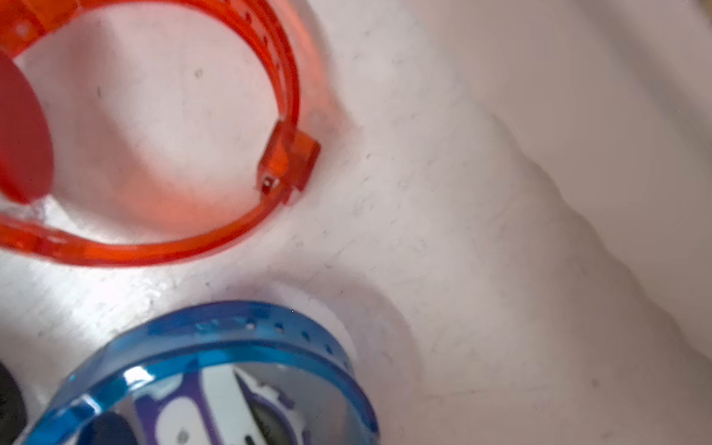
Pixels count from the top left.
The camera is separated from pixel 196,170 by 10.4 cm.
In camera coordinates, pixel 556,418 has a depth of 11.4 cm.
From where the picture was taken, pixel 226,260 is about 10.6 cm away.
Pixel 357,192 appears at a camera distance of 10.8 cm.
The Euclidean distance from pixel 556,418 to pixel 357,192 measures 8.0 cm.
